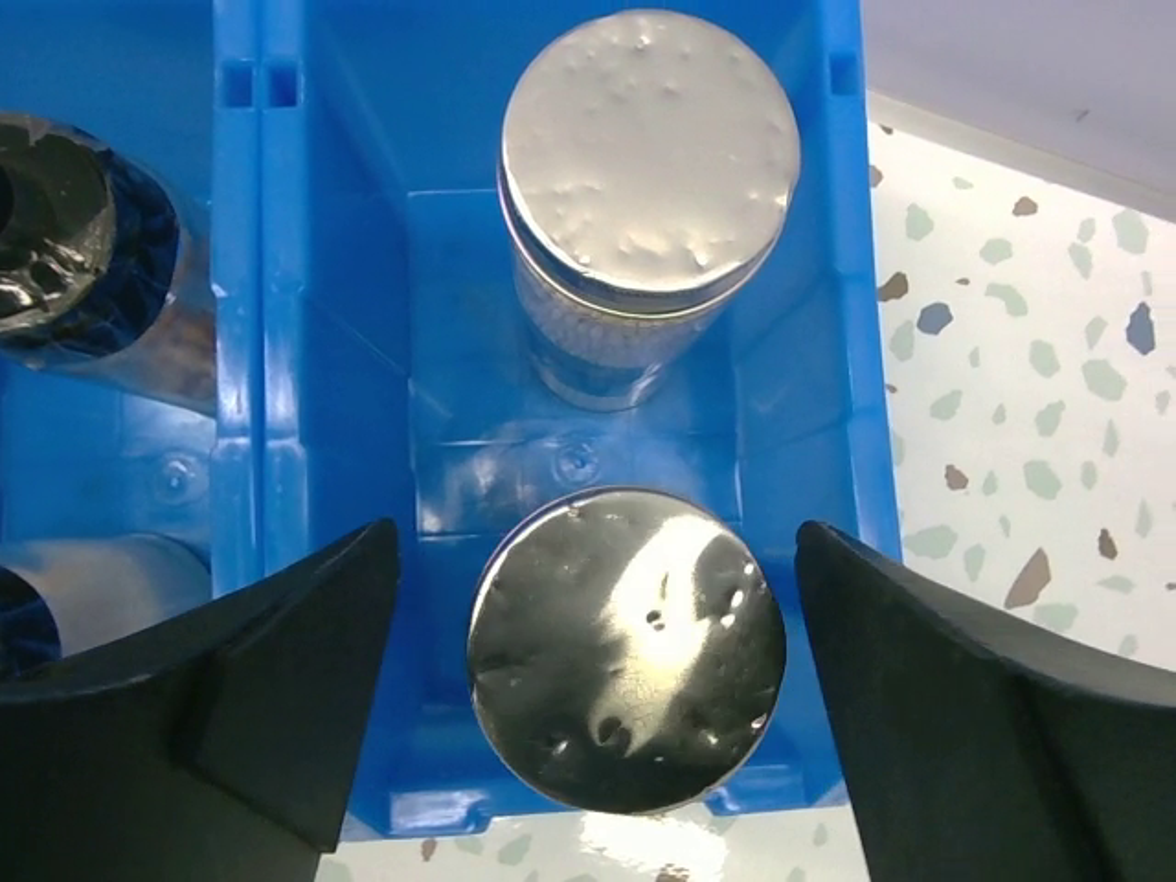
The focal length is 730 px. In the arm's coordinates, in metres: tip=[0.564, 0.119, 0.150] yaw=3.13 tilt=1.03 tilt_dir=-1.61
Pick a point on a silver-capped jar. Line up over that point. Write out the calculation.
Silver-capped jar: at (627, 647)
Where the gripper would land: (595, 539)
Gap right in the image ≈ 0.004 m
Gap up in the image ≈ -0.019 m
Image right, in the arm's axes = (cos(yaw), sin(yaw)) = (cos(3.13), sin(3.13)) = (-1.000, 0.012)
Image up, in the arm's axes = (-sin(yaw), cos(yaw)) = (-0.012, -1.000)
Move = gap right · image right + gap up · image up = 0.004 · (-1.000, 0.012) + (-0.019) · (-0.012, -1.000) = (-0.004, 0.019) m
New position = tip + move = (0.564, 0.119) + (-0.004, 0.019) = (0.560, 0.138) m
Distance to move = √((-0.004)² + 0.019²) = 0.019 m
Already lined up (within 0.02 m)? 0.019 < 0.02, so yes
